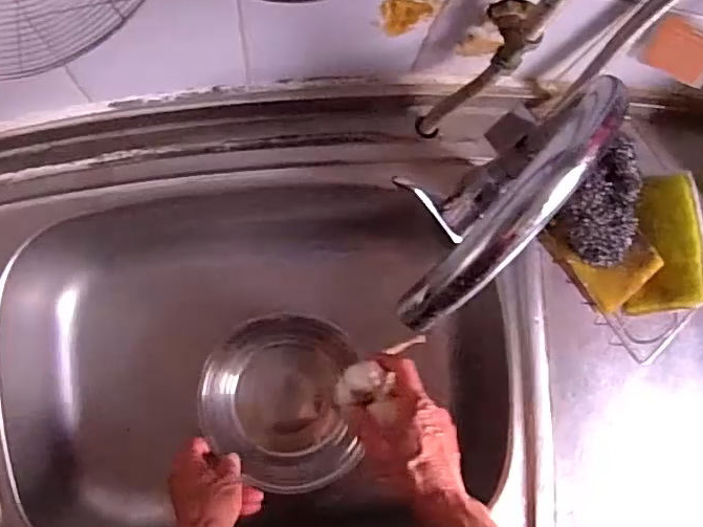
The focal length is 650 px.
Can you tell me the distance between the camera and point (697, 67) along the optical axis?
50.0cm

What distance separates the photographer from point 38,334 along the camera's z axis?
0.666 m

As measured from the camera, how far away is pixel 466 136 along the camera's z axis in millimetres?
646

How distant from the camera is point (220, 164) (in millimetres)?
630

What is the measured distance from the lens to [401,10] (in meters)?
0.473
